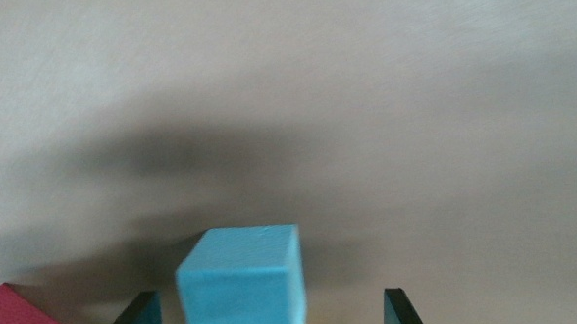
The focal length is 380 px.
<question>What left/right and up/down correction puts the sky-blue block at column 242, row 297 dead ahead of the jaws in cm? Use signs: + is right and up.</question>
<answer>-1.6, -0.8</answer>
<question>What is the forward (approach-axis) distance from the jaw tips to the sky-blue block at column 242, row 297 in cm?</question>
<answer>1.5</answer>
